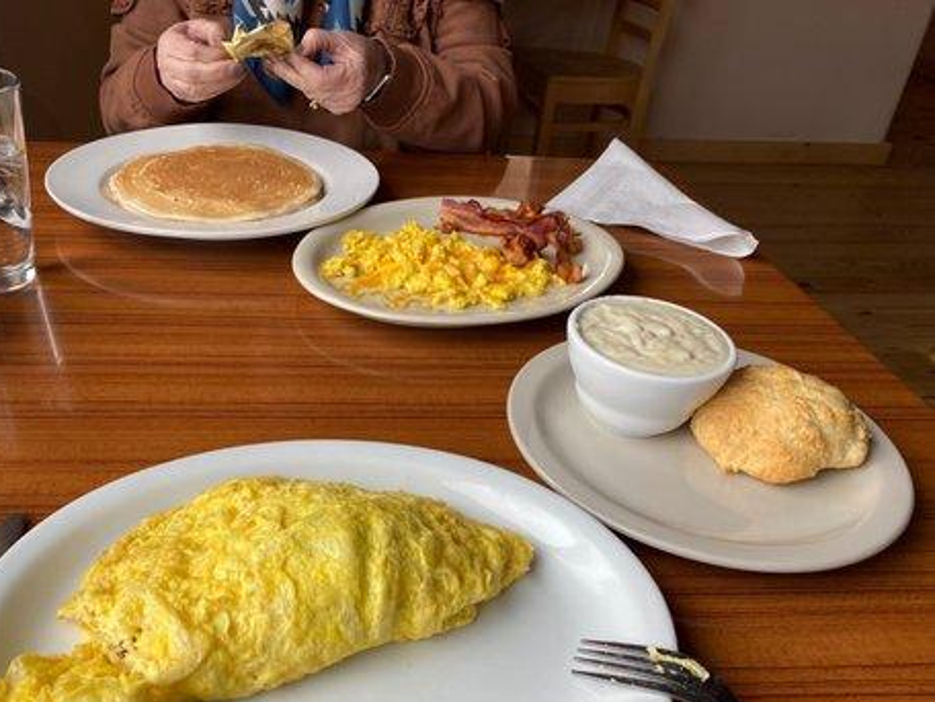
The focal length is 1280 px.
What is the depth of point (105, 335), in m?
0.695
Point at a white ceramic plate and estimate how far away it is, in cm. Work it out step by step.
Location: (704, 493)
Edge pixels: (511, 432), (892, 538)
Apparent span = √((892 - 511)² + (538 - 432)²) = 395 px
Physical span ≈ 18.2 cm
Depth = focal length × physical span / apparent span = 1280 × 18.2 / 395 = 59.0 cm
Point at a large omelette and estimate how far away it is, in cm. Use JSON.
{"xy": [240, 614], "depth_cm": 49.8}
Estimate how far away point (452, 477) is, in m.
0.577
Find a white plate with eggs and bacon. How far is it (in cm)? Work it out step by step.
Location: (458, 263)
Edge pixels: (294, 263), (622, 259)
Apparent span = √((622 - 294)² + (263 - 259)²) = 328 px
Physical span ≈ 19.6 cm
Depth = focal length × physical span / apparent span = 1280 × 19.6 / 328 = 76.5 cm
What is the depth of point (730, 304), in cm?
76.4
